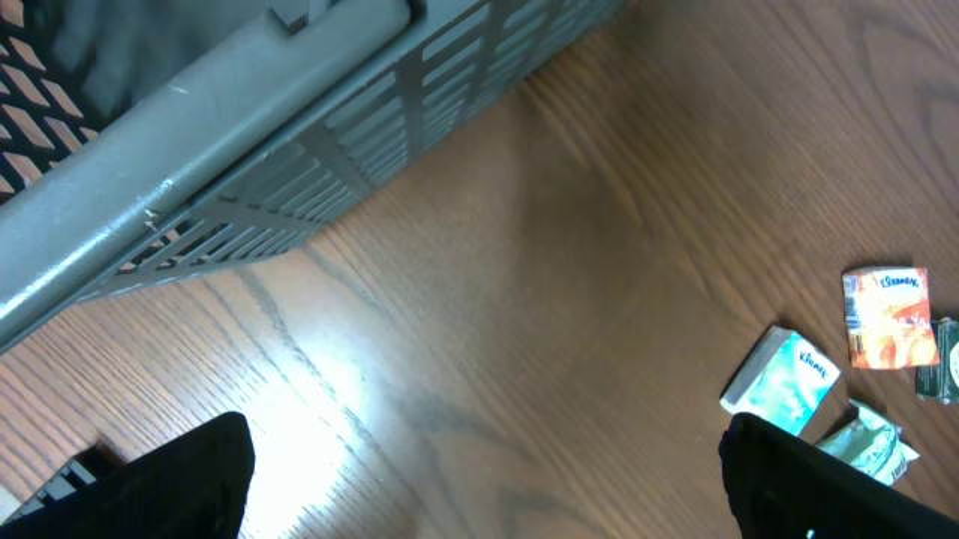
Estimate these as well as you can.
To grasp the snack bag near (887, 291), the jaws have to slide right.
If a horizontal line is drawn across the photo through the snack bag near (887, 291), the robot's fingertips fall below it.
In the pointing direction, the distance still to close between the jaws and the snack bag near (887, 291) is 242 mm.
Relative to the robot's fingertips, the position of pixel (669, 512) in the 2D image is lower.
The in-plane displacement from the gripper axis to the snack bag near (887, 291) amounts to 298 mm right and 97 mm down.
